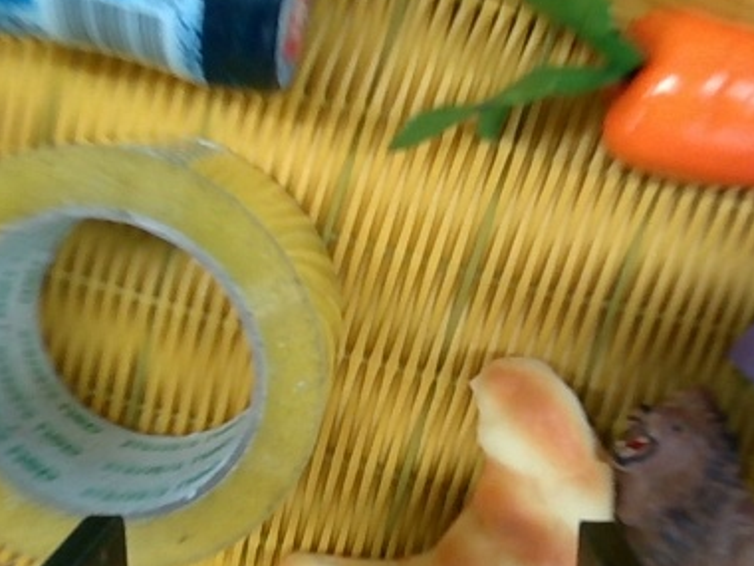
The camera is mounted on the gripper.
Moving a pointer leftward across the image, is the croissant at (463, 555) reached after the tape at (98, 348)?
no
If the photo were rotated 180 degrees, would the croissant at (463, 555) be to the left or right of the tape at (98, 348)?
left
